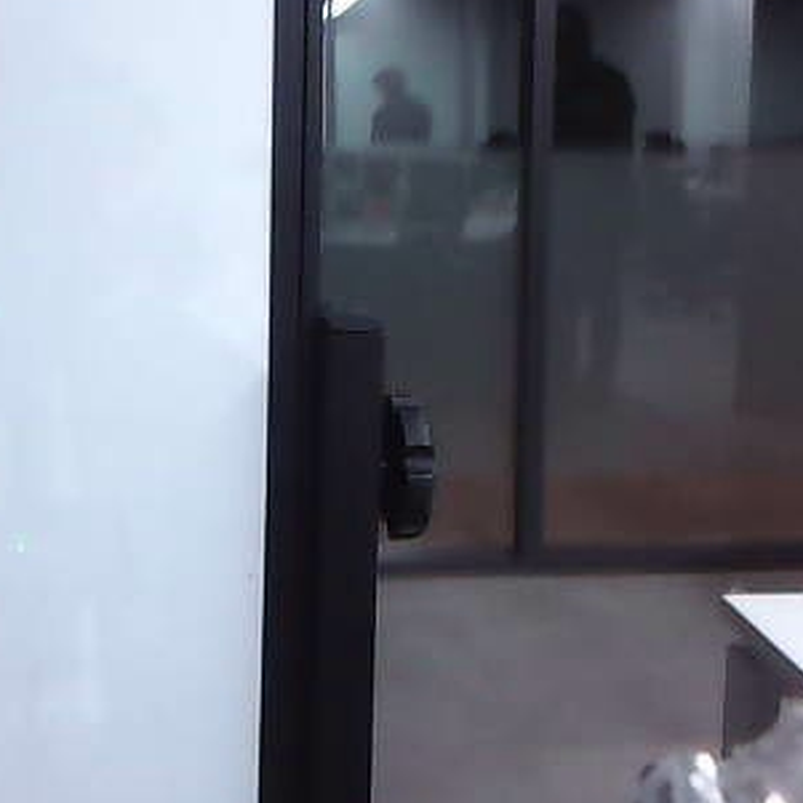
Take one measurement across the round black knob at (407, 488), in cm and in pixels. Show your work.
True span ~ 5.0 cm
Edge pixels: (406, 540), (410, 396)
Span in pixels = sqrt((410 - 406)**2 + (540 - 396)**2) = 144 px
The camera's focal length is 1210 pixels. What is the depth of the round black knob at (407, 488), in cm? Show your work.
Distance from the camera = focal length * true span / span in pixels = 1210 * 5.0 / 144 = 42.0 cm
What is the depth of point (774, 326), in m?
2.73
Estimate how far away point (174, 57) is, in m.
0.40
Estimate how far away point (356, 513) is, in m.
0.41
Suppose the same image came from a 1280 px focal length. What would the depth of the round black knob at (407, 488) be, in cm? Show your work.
Distance from the camera = focal length * true span / span in pixels = 1280 * 5.0 / 144 = 44.4 cm
